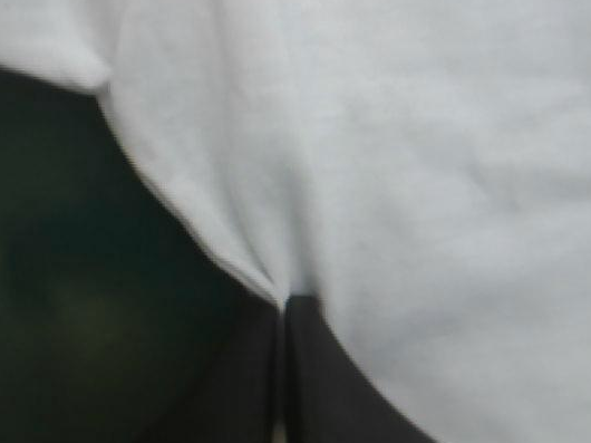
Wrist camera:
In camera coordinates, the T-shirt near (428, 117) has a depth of 5 inches.
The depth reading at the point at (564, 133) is 5 inches.
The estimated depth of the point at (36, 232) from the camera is 4 inches.
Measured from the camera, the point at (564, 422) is 5 inches away.
